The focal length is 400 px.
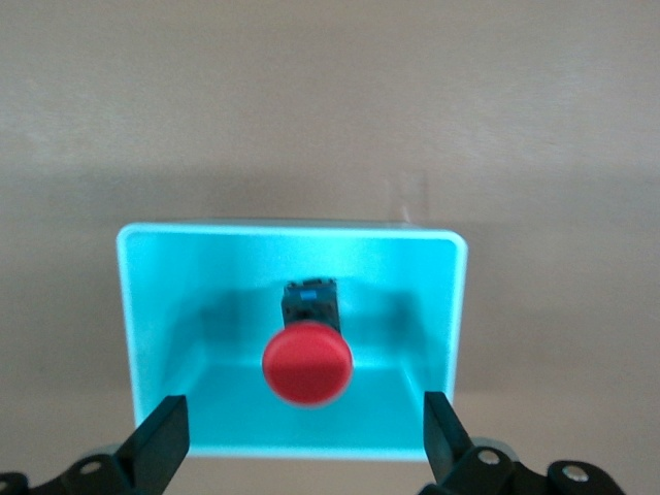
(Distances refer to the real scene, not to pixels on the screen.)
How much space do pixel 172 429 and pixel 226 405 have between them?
87mm

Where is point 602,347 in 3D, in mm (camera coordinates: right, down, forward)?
(170, 60, 250)

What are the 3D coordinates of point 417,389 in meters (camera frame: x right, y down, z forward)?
(0.047, 0.077, 0.224)

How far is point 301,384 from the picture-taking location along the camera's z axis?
175 mm

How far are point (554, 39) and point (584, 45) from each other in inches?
0.65

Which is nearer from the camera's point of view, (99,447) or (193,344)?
(193,344)

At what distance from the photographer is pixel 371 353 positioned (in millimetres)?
252

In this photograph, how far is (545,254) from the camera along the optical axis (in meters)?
0.236

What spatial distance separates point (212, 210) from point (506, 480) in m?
0.191

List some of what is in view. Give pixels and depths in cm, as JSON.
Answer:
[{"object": "cyan box", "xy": [139, 308], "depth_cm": 17.3}, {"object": "red button", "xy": [306, 364], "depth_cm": 17.3}]

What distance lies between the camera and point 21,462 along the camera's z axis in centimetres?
26.8

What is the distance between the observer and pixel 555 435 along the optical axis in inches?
10.40

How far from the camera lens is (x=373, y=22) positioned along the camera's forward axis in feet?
0.682

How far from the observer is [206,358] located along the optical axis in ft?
0.820

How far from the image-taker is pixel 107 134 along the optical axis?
0.724 feet

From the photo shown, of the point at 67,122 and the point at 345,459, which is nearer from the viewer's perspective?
the point at 67,122

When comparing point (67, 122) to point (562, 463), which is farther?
point (67, 122)

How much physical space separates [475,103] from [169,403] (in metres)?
0.206
